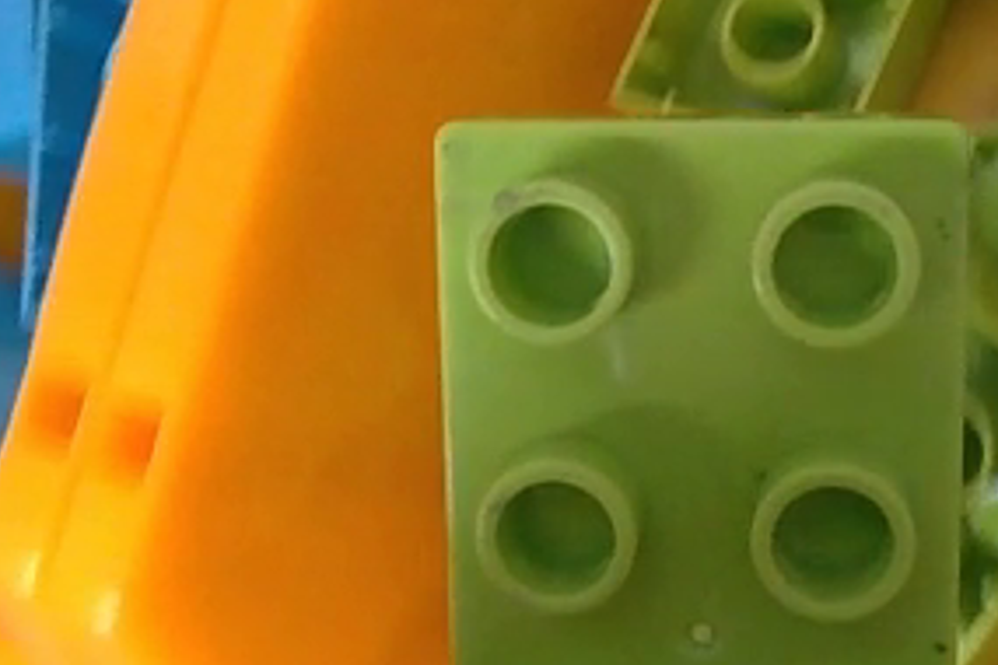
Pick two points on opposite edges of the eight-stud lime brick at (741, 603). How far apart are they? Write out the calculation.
Actual size ≈ 2.9 cm
Endpoints: (453, 603), (954, 603)
Size in pixels = 954 - 453 = 501 px
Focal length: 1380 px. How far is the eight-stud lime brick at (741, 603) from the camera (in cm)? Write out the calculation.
Depth = focal length × actual size / size in pixels = 1380 × 2.9 / 501 = 8.0 cm
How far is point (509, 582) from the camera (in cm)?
7.8
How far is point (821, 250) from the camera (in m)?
0.079
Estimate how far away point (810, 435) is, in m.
0.079
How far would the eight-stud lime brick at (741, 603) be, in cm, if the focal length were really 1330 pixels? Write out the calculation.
Depth = focal length × actual size / size in pixels = 1330 × 2.9 / 501 = 7.7 cm
